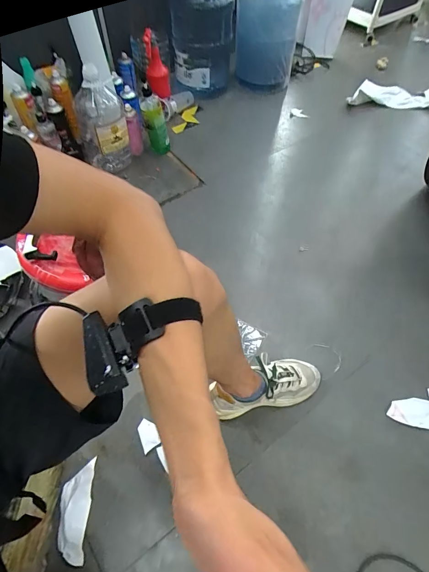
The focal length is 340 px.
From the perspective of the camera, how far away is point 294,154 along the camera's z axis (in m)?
1.310

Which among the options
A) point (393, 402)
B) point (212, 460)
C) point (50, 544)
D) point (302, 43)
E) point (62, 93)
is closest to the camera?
point (212, 460)

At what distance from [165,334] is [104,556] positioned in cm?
61.5

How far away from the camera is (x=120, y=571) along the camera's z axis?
0.624 m

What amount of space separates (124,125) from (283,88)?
0.891m

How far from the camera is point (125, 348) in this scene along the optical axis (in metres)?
0.297

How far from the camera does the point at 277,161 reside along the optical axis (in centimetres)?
135.9

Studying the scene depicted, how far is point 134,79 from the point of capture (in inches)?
53.81

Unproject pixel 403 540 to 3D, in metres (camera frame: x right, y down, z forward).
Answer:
(0.370, 0.499, 0.658)

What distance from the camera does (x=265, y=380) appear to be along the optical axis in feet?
2.384

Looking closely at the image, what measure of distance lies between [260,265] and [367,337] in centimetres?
36.1

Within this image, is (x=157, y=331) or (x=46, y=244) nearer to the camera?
(x=157, y=331)

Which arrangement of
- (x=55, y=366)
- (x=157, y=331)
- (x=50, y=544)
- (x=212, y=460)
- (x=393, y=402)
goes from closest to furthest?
(x=212, y=460) → (x=157, y=331) → (x=55, y=366) → (x=50, y=544) → (x=393, y=402)

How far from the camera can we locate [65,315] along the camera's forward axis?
1.266ft

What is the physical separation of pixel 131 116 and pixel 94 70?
182 millimetres

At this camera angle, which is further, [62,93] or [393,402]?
[62,93]

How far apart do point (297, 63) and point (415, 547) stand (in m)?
1.931

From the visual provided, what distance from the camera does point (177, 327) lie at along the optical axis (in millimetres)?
278

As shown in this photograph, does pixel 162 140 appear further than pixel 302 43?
No

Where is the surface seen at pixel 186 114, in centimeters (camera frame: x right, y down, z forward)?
(-11.6, -72.2, 141.0)

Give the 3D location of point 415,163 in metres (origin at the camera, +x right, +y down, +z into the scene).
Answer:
(0.745, -0.456, 1.246)

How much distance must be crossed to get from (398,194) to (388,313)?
51.6 cm

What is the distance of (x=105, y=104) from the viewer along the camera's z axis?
1.104 metres
